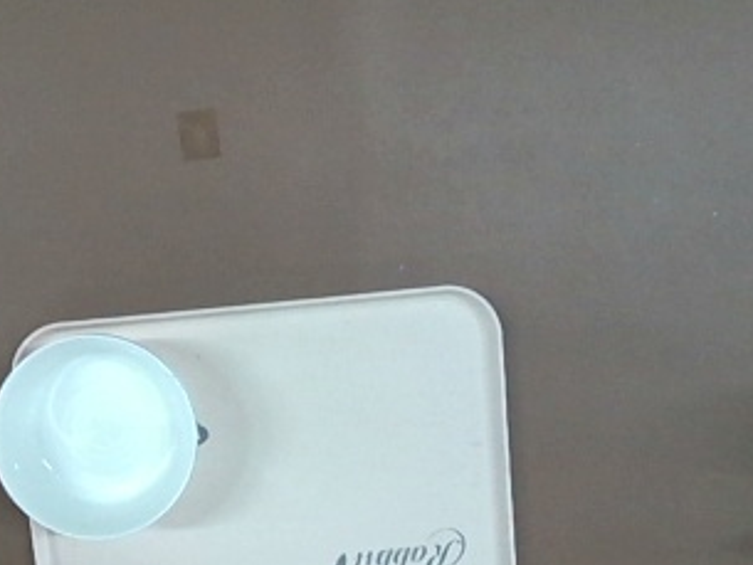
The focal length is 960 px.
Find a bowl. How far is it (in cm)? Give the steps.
Position in the image: (97, 433)
Edge pixels: (95, 336), (95, 539)
Size in pixels = 539 - 336 = 203 px
Actual size ≈ 12.0 cm
Distance from the camera = focal length × actual size / size in pixels = 960 × 12.0 / 203 = 56.7 cm
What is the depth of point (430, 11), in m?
0.578
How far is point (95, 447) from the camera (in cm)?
59.4
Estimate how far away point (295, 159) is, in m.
0.588
